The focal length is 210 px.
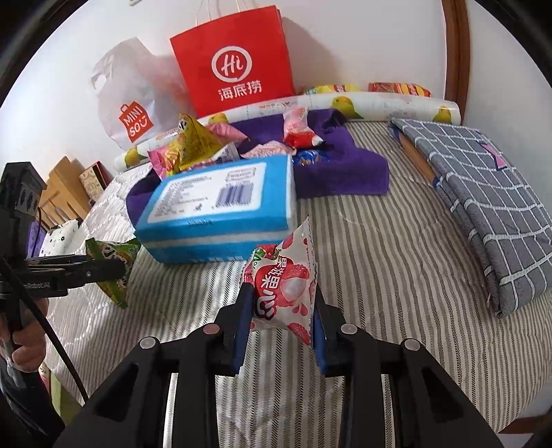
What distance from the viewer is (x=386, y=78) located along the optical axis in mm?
398

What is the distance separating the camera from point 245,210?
6.21 inches

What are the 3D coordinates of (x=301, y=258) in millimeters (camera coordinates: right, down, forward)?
(11, 13, 117)

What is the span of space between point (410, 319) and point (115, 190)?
0.592 m

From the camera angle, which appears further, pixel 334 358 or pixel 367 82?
pixel 367 82

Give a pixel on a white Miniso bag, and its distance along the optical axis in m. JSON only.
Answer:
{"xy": [128, 103], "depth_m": 0.327}

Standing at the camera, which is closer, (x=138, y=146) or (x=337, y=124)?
(x=337, y=124)

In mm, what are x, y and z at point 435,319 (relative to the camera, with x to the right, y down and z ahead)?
(125, 68, 128)

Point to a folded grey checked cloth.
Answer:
[483, 207]

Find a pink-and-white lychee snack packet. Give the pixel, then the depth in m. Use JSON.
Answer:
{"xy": [283, 286], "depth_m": 0.111}

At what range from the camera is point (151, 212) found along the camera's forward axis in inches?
7.19

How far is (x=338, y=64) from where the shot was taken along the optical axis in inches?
15.41

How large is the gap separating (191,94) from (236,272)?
1.392 ft

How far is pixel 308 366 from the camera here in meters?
0.131

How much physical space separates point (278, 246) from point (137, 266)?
7.91 inches

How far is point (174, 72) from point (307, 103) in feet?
1.209

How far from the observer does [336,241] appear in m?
0.197

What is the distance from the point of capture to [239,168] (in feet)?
0.642

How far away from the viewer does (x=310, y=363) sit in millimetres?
132

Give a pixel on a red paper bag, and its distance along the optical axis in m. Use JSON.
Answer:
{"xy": [235, 62], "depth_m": 0.314}

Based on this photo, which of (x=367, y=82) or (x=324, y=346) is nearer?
(x=324, y=346)
